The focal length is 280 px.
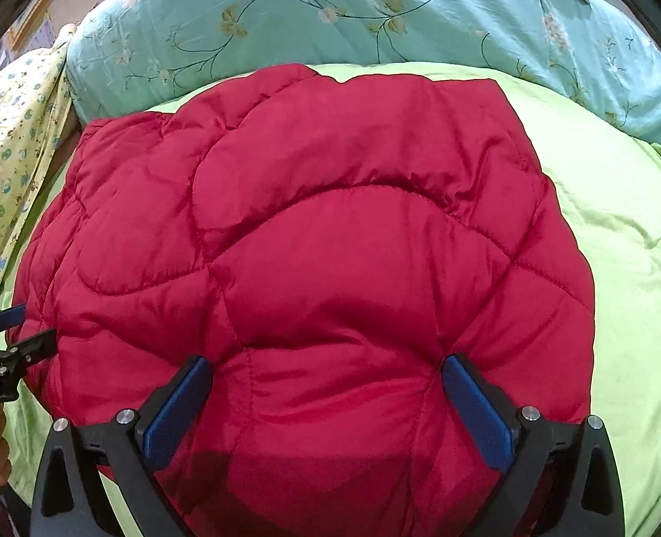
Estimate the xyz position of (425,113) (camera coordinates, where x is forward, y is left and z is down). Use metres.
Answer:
(0.127, -0.052, -0.085)

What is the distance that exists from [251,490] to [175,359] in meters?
0.064

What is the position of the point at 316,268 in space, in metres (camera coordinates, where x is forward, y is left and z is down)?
(0.093, 0.005, 0.000)

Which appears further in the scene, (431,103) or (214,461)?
(431,103)

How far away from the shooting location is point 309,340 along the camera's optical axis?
0.096 m

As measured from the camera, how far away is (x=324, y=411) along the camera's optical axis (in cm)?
8.8

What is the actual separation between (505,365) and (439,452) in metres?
0.043

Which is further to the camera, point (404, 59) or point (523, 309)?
point (404, 59)

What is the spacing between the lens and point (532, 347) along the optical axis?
0.282ft

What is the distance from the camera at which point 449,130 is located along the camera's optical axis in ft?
0.403

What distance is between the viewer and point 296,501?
7.1 centimetres

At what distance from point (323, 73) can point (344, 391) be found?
437 mm

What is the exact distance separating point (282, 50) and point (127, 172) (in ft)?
1.172

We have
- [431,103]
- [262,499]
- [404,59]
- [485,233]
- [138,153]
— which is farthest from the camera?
[404,59]

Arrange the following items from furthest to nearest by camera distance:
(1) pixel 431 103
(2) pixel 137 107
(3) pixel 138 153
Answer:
(2) pixel 137 107 > (3) pixel 138 153 > (1) pixel 431 103

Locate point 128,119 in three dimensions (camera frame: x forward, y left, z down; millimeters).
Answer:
(196, 209, -158)

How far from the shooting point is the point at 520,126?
0.424ft

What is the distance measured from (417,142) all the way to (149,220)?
0.134 m

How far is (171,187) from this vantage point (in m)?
0.124

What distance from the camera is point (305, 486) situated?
0.242 ft

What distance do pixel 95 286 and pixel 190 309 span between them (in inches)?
2.23

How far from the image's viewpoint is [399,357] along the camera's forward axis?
94 millimetres
